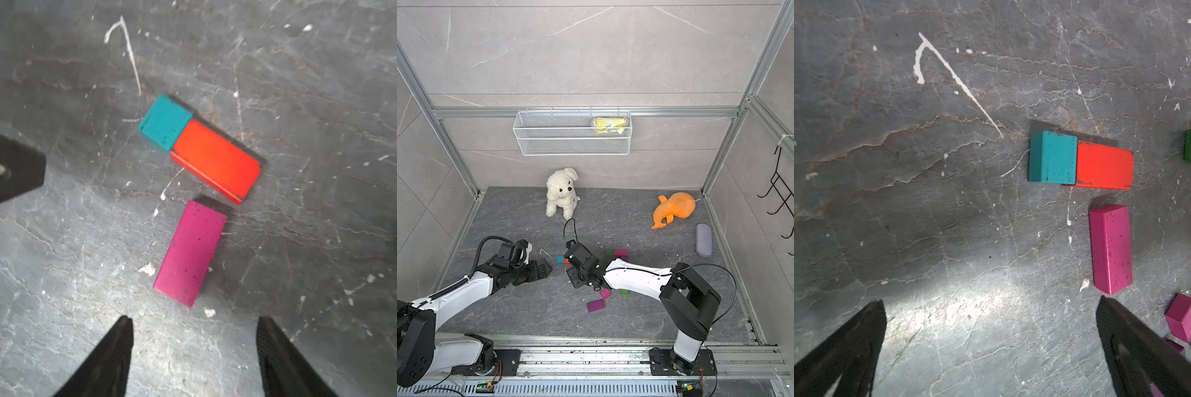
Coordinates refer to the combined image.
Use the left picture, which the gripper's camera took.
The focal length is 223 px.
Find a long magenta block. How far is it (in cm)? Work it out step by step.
Position in the image: (190, 253)
Endpoints: (170, 245), (210, 262)
Size in the image = sqrt((210 - 170)^2 + (262 - 245)^2) = 43 px
Real size: about 2.9 cm
Depth = focal length * real size / size in the image = 223 * 2.9 / 43 = 15.0 cm
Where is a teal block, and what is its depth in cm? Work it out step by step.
Position in the image: (166, 121)
Endpoints: (151, 141), (177, 103)
Size in the image = sqrt((177 - 151)^2 + (141 - 103)^2) = 46 px
Real size: about 3.2 cm
Depth = focal length * real size / size in the image = 223 * 3.2 / 46 = 15.5 cm
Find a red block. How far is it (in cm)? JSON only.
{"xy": [216, 161], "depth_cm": 15.3}
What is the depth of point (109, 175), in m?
0.172
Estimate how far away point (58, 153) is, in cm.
17.7
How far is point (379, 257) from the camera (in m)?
0.154
